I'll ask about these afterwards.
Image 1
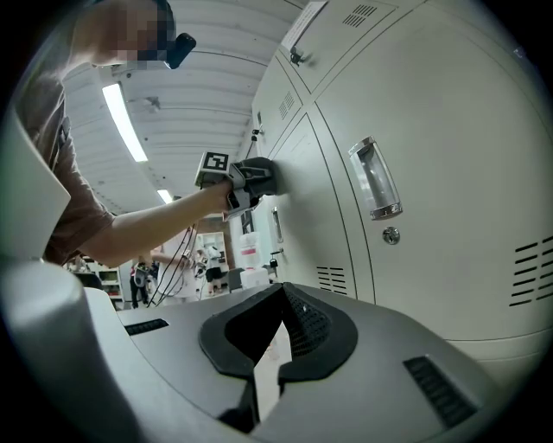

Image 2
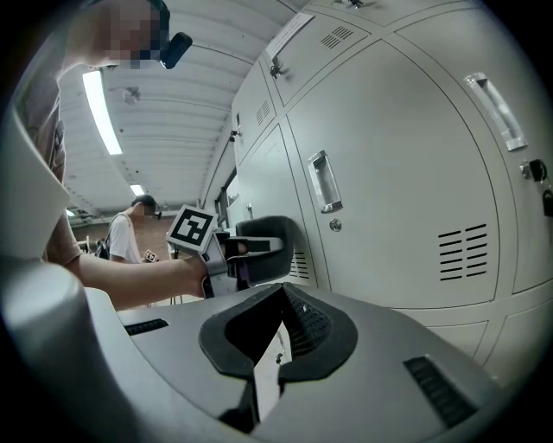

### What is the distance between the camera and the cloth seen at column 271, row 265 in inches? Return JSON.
{"value_in": 9.0}

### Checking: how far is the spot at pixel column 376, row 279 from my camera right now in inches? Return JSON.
{"value_in": 6.2}

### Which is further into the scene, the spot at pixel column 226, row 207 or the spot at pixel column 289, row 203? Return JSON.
{"value": "spot at pixel column 226, row 207"}

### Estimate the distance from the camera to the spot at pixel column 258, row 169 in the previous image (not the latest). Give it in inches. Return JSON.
{"value_in": 13.2}

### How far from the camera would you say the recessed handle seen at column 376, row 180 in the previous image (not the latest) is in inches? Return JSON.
{"value_in": 5.5}

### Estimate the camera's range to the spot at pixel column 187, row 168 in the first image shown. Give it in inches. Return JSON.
{"value_in": 88.0}

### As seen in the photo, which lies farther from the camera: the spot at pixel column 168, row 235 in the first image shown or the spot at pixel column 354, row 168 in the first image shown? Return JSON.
{"value": "spot at pixel column 168, row 235 in the first image shown"}

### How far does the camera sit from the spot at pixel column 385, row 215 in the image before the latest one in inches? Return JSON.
{"value_in": 5.3}

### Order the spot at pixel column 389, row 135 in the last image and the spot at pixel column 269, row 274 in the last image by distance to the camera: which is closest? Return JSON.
{"value": "spot at pixel column 389, row 135 in the last image"}

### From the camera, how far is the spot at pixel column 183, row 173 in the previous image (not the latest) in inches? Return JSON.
{"value_in": 91.6}

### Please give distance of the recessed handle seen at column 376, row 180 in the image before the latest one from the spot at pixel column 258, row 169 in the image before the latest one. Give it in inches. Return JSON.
{"value_in": 11.0}

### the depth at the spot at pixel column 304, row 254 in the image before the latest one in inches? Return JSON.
{"value_in": 11.3}

